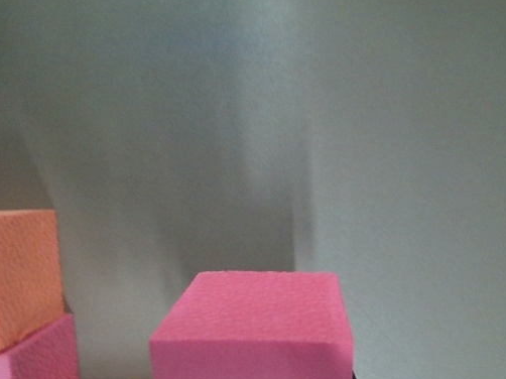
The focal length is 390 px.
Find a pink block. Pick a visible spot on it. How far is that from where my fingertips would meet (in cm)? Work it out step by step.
Where the fingertips would meet: at (262, 374), depth: about 16.4 cm
Pink block: at (251, 351), depth: about 10.6 cm
Ahead = object depth - fingertip depth = 10.6 - 16.4 = -5.8 cm
Right of the fingertips: about 0.1 cm
Down from the fingertips: about -2.8 cm
Distance = sqrt(ahead^2 + right^2 + down^2) = sqrt((-5.8)^2 + 0.1^2 + (-2.8)^2) = 6.4 cm
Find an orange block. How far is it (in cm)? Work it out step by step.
Location: (11, 255)
Edge pixels: (13, 211), (13, 343)
Size in pixels = 343 - 211 = 132 px
Physical size: about 6.0 cm
Distance = focal length * physical size / size in pixels = 390 * 6.0 / 132 = 17.7 cm
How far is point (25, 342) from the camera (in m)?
0.18
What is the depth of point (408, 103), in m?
0.23
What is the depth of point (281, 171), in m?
0.23
